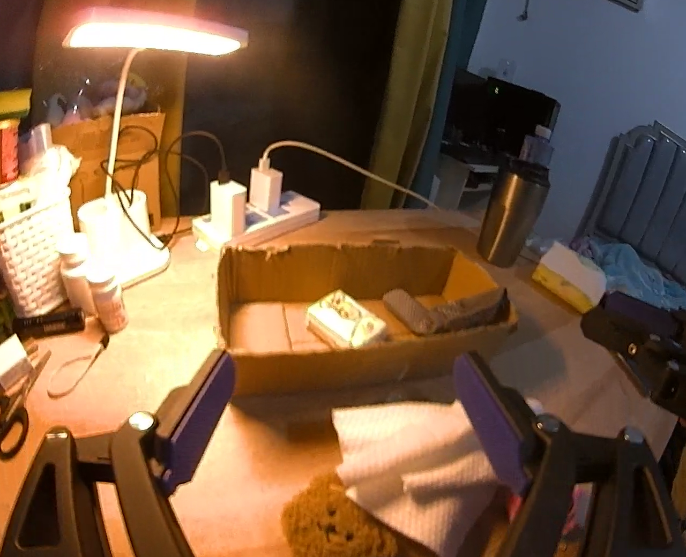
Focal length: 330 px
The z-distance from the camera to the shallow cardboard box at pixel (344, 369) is 0.239m.
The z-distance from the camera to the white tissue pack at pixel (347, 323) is 0.293m.
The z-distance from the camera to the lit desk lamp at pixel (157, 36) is 0.159m.
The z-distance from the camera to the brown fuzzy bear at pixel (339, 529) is 0.146m.
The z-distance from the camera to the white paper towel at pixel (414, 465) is 0.170m.
